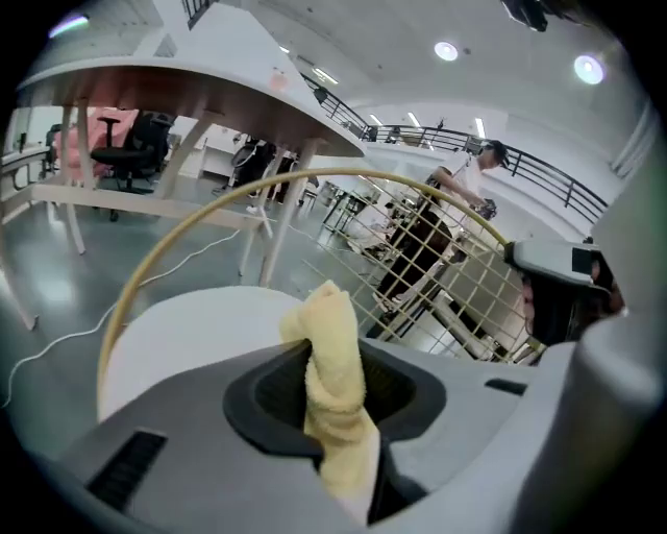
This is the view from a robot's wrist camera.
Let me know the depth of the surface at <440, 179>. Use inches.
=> Maybe 36.3 in.
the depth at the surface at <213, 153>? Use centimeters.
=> Looks like 219.7 cm.
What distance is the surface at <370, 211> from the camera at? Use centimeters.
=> I'd say 223.4 cm.
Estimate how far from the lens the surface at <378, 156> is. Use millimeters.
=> Roughly 4560 mm from the viewpoint.
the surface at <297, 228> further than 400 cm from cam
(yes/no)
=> No
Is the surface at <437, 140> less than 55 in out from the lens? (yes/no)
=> No
